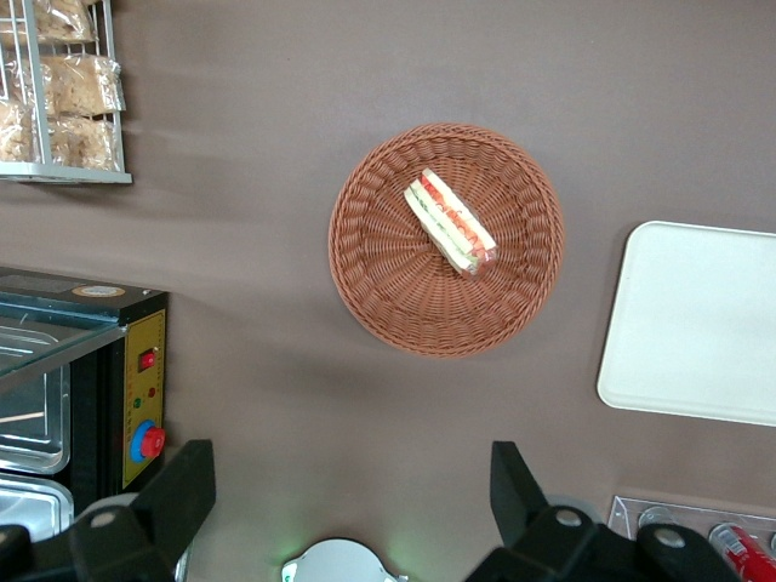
Estimate depth: the reddish-brown wicker basket.
[A] 16 in
[B] 11 in
[C] 25 in
Answer: [C] 25 in
Across, is the reddish-brown wicker basket bigger than 6 in?
[A] Yes
[B] No
Answer: [A] Yes
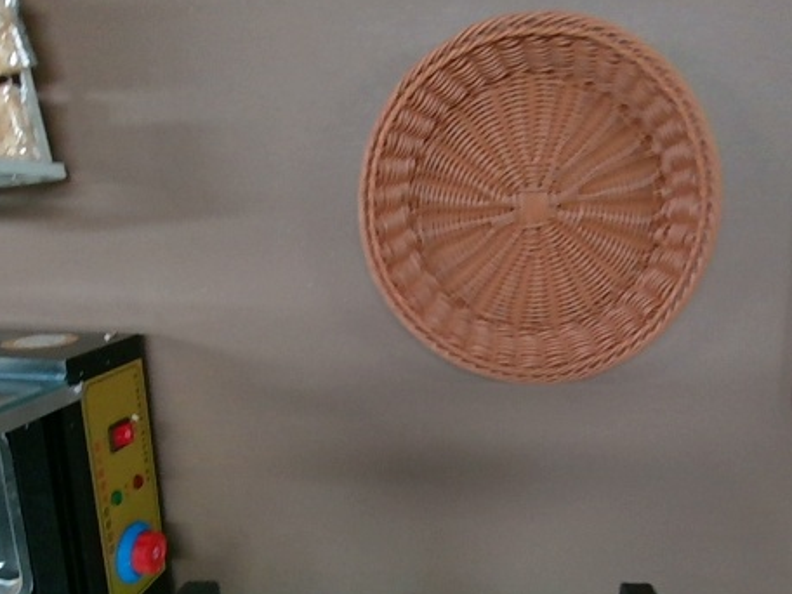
Estimate depth: the reddish-brown wicker basket.
[A] 47 in
[B] 23 in
Answer: [B] 23 in
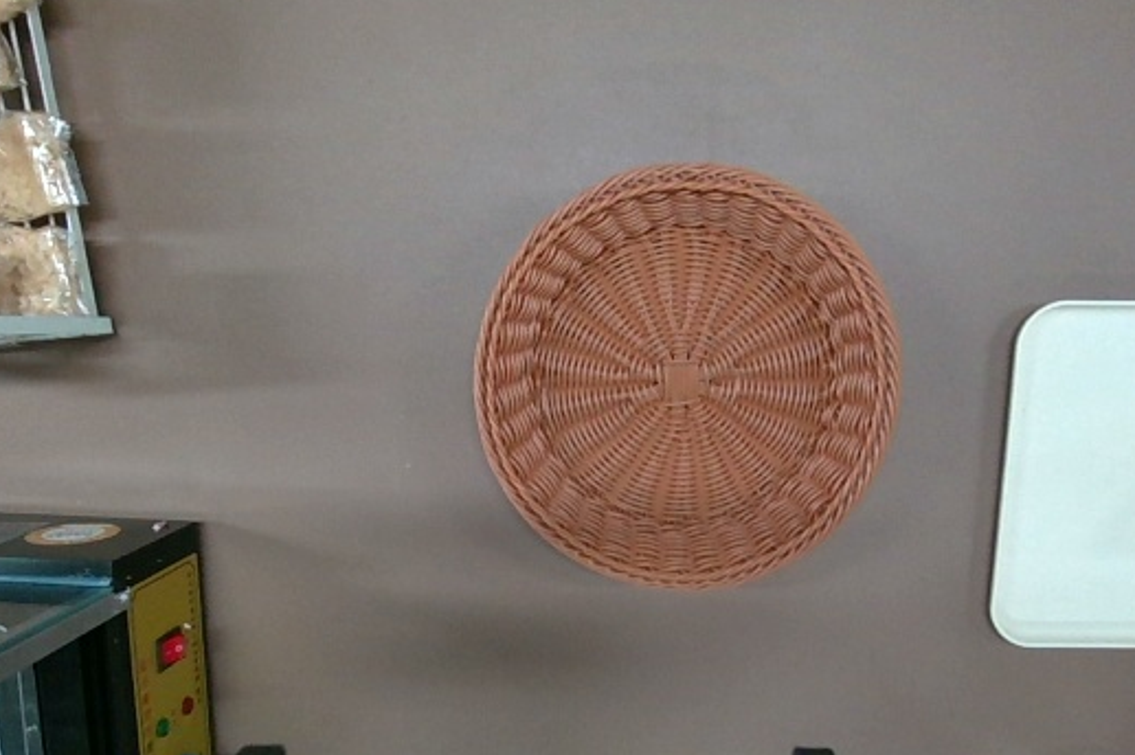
Estimate depth: the reddish-brown wicker basket.
[A] 25 in
[B] 38 in
Answer: [A] 25 in
